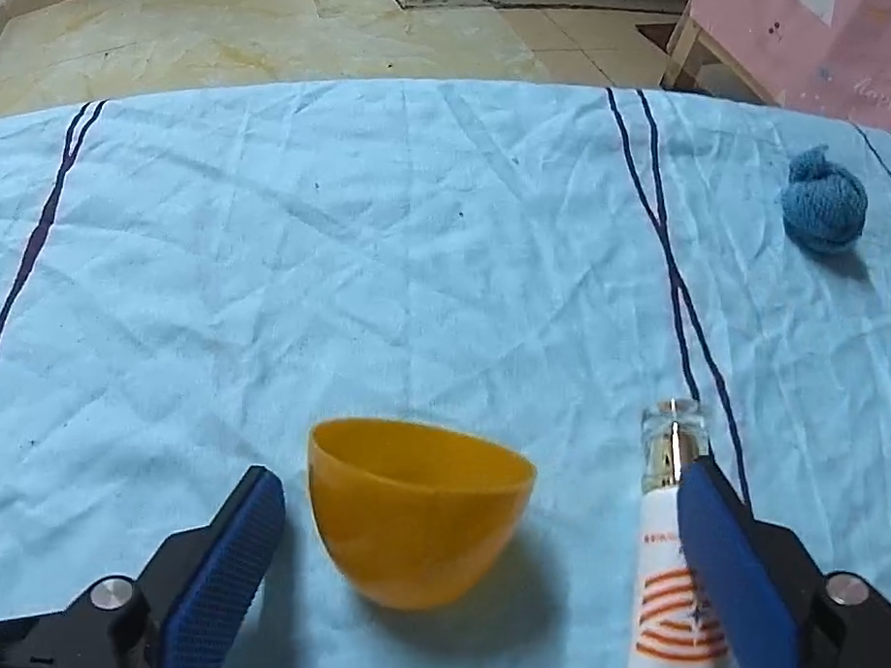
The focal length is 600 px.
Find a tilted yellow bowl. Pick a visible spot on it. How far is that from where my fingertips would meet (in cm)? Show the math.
Where the fingertips would meet: pixel (476, 472), depth ≈ 13.1 cm
Tilted yellow bowl: pixel (416, 511), depth ≈ 8.9 cm
Ahead = object depth − fingertip depth = 8.9 − 13.1 = -4.2 cm
Right of the fingertips ≈ -0.9 cm
Down from the fingertips ≈ -0.5 cm
Total distance = √(ahead² + right² + down²) = √((-4.2)² + (-0.9)² + (-0.5)²) = 4.3 cm
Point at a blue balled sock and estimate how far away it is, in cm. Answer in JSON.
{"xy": [824, 205], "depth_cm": 19.0}
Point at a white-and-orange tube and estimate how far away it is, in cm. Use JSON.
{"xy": [674, 627], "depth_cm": 10.7}
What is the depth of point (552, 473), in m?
0.14
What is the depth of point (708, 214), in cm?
20.2
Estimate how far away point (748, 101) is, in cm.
148.4
